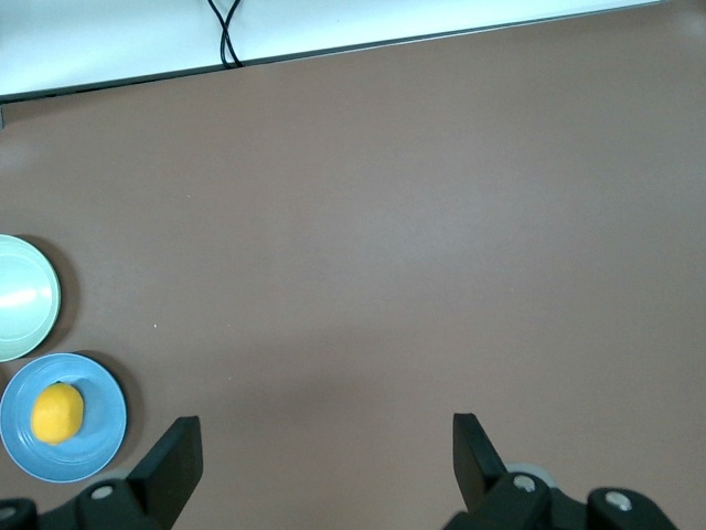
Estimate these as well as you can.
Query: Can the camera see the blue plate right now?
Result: Yep.
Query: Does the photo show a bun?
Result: Nope.
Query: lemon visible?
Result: Yep.
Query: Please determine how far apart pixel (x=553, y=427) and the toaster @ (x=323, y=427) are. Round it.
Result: Toaster not found.
